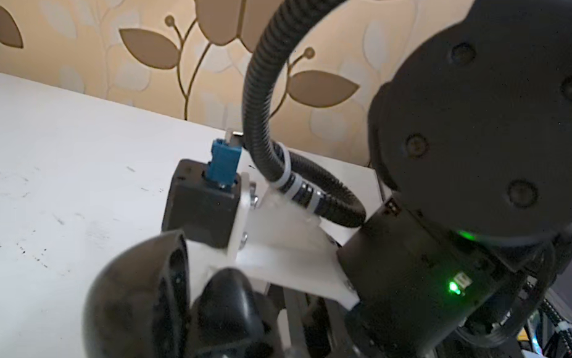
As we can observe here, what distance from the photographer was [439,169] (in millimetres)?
120

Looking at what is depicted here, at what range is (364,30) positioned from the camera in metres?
0.621

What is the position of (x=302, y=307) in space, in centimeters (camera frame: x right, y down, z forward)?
(0.6, 5.5, 20.3)

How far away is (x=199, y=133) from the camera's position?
1.985 feet

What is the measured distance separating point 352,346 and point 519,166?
0.088 metres

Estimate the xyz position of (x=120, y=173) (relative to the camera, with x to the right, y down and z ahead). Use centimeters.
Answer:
(-19.8, -0.7, 46.9)

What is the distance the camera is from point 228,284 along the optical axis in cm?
9.2

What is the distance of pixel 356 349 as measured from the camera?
0.166 metres

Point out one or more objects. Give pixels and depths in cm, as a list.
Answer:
- black charging case [153,324]: 7.4 cm

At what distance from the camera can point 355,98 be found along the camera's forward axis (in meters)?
0.667

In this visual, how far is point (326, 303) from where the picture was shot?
18.9 centimetres

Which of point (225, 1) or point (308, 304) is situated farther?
point (225, 1)

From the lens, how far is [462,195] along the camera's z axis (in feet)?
0.386

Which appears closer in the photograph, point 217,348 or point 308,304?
point 217,348

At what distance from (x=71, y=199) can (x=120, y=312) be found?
0.386 m

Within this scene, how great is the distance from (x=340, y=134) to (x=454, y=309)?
52.3 cm

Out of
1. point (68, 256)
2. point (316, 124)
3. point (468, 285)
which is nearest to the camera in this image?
point (468, 285)

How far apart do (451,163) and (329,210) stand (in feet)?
0.279
